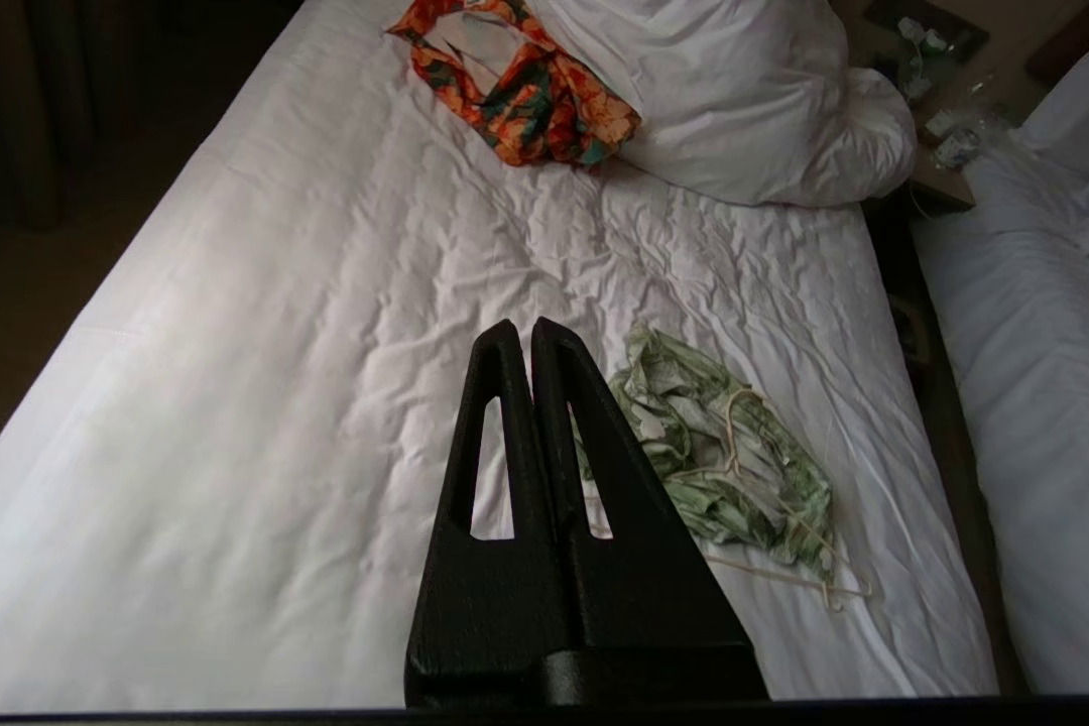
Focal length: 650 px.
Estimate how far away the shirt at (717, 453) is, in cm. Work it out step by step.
Real size ≈ 38.5 cm
Endpoints: (627, 346), (834, 592)
Size in pixels = √((834 - 627)² + (592 - 346)²) = 322 px
Distance = focal length · real size / size in pixels = 650 · 38.5 / 322 = 77.7 cm
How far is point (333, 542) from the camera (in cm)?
62.4
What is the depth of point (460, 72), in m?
1.077
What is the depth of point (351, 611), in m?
0.595
